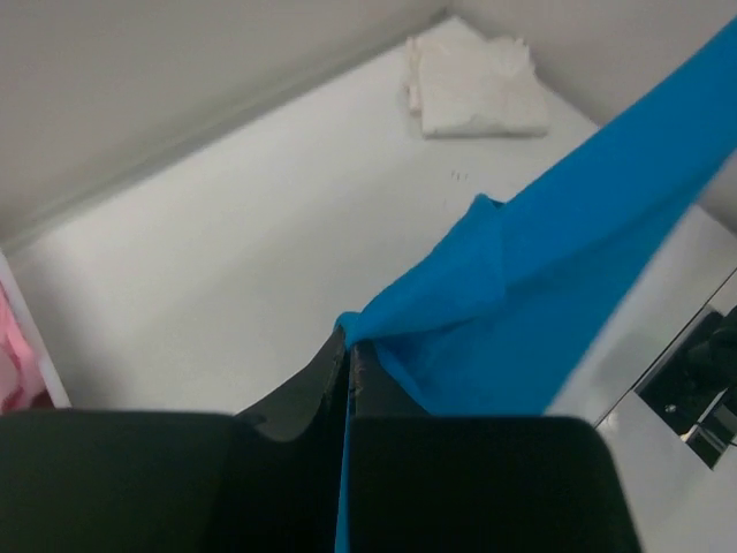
Along the viewing direction, how far away is the spot at pixel <230, 85>? Reply in plain English.

I'd say 72.2 cm.

In terms of distance from the camera, does the spot at pixel <400, 113> exceed the spot at pixel <600, 415>? Write 1 for yes and 0 for no.

1

How far does the spot at pixel <149, 149> lie from the point of view of this shot? Reply in plain English.

Maybe 70.3 cm.

Distance of the spot at pixel <562, 237> from the lens? Reply in plain English.

About 16.3 cm.

